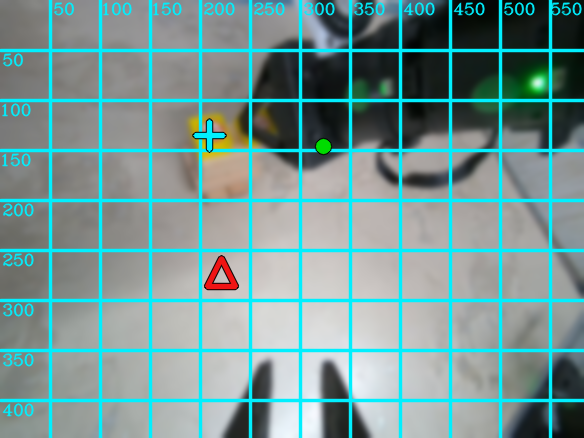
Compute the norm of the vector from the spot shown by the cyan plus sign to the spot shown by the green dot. Looks like 11.1 centimetres.
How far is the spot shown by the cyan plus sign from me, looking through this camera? 21.1 centimetres or so.
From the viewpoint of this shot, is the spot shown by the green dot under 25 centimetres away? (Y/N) Y
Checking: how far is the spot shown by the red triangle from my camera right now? It's roughly 27.1 centimetres from the lens.
